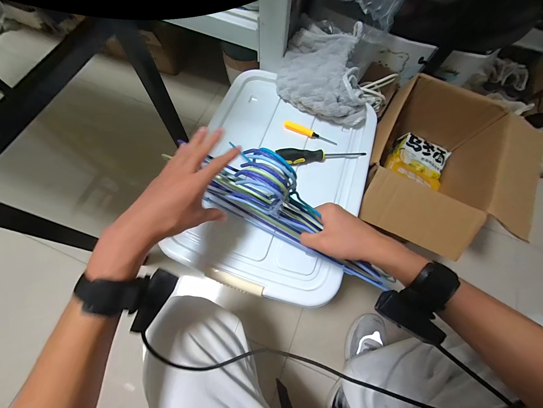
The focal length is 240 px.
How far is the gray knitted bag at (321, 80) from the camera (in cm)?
55.4
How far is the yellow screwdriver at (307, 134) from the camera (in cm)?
54.0
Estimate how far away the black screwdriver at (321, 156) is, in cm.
51.3
